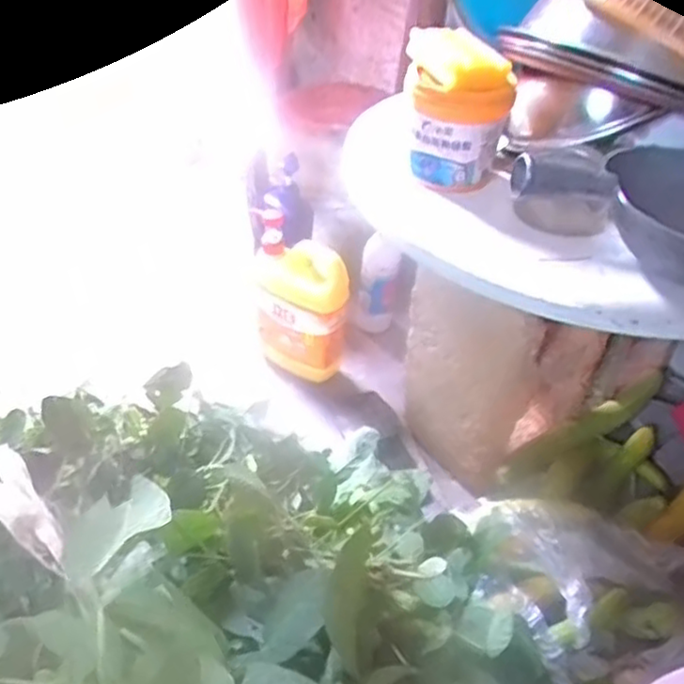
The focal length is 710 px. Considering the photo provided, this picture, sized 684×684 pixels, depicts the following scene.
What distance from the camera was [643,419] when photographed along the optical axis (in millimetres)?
1108

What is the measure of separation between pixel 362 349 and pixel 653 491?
535 millimetres

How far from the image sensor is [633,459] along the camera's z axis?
1005 millimetres

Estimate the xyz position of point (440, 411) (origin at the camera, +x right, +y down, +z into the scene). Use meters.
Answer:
(0.139, 0.099, 1.005)

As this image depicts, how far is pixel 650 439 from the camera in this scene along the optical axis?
102.2 centimetres

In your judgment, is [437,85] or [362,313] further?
[362,313]

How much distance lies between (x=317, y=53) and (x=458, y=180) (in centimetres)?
146.7

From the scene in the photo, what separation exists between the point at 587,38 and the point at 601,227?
0.307 m

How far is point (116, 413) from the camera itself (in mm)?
833

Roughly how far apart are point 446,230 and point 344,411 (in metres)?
0.411

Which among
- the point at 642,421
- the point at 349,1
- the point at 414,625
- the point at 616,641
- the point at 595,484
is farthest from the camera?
the point at 349,1

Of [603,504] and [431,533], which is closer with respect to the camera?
[431,533]

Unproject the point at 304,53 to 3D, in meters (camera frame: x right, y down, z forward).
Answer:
(-0.112, -0.872, 2.142)

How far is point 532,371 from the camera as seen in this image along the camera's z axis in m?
0.850

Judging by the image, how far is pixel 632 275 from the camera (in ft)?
2.346

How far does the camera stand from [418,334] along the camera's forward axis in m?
1.000

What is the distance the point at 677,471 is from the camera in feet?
3.556

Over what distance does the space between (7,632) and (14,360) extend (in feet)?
1.601

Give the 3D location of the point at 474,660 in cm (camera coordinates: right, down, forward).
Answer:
(12.5, 30.1, 67.2)

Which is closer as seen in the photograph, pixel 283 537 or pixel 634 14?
pixel 283 537

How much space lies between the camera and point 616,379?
3.580 ft

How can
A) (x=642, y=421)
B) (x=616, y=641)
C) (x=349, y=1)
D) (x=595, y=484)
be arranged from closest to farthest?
(x=616, y=641), (x=595, y=484), (x=642, y=421), (x=349, y=1)

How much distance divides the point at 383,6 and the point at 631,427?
1325mm
